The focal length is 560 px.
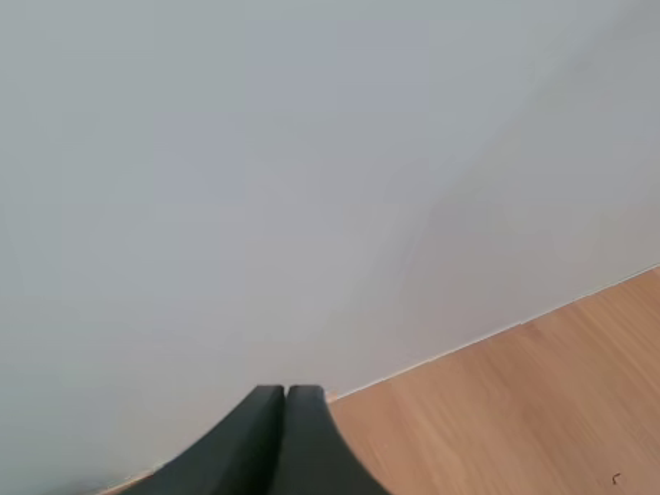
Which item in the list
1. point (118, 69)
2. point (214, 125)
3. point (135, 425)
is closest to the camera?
point (118, 69)

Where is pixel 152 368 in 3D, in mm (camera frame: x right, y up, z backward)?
(-117, -80, -367)

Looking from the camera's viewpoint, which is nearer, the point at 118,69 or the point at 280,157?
the point at 118,69

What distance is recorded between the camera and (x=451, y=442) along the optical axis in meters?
0.429

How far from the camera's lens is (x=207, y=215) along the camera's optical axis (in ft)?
0.966

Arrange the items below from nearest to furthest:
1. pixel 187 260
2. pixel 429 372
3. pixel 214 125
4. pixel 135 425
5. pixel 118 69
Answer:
pixel 118 69 < pixel 214 125 < pixel 187 260 < pixel 135 425 < pixel 429 372

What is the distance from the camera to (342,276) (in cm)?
37.1

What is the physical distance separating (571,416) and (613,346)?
7.7cm

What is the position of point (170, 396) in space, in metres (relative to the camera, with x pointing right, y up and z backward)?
(-0.114, -0.107, -0.397)

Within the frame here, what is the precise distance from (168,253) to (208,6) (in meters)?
0.133

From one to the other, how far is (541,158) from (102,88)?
26.4cm

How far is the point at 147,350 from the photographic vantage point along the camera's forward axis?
353 millimetres

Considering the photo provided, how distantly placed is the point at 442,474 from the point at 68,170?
33.2 cm

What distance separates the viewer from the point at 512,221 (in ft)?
1.297

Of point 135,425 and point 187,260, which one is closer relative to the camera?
point 187,260

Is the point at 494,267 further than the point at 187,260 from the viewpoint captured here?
Yes

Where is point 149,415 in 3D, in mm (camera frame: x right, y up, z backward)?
(-131, -122, -403)

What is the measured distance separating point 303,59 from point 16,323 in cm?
20.3

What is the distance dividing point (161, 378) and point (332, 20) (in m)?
0.257

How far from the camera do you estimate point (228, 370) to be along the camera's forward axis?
1.311 ft

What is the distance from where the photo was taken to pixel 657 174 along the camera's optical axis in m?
0.416

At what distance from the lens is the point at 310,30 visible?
0.800 ft

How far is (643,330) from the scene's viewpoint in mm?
459
